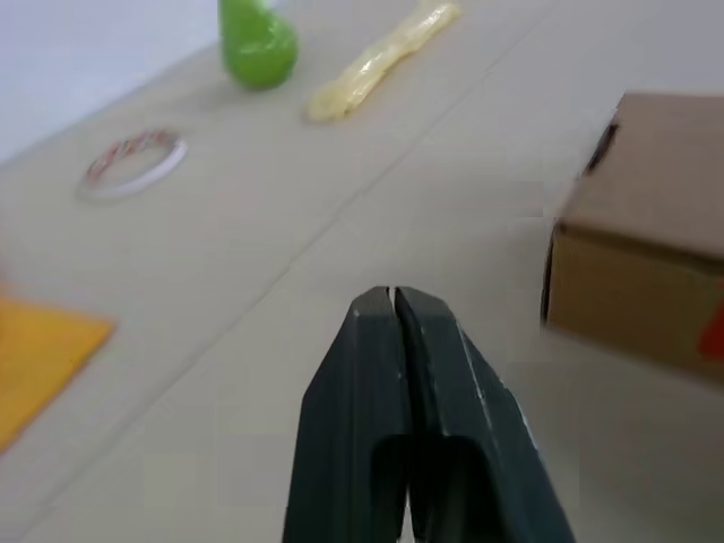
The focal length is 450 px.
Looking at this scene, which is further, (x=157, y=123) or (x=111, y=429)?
(x=157, y=123)

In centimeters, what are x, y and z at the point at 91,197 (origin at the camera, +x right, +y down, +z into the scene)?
(-25.7, -7.2, 41.9)

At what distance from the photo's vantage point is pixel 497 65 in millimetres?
404

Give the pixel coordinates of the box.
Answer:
[651, 260]

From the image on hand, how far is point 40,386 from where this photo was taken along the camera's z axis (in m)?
0.262

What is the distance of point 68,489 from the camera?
0.213 m

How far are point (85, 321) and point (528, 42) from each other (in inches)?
17.51

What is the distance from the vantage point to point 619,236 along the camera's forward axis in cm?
14.9

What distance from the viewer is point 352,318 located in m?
0.075

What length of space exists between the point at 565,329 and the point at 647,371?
0.117ft

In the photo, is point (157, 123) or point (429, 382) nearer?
point (429, 382)

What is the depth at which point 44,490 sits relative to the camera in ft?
0.709

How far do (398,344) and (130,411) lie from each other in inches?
8.75

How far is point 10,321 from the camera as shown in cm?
30.9

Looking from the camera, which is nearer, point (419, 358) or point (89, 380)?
point (419, 358)

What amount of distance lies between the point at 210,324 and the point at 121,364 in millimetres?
57

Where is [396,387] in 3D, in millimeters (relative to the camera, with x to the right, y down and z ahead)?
(5, 16, 62)

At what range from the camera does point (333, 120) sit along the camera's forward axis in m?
0.405
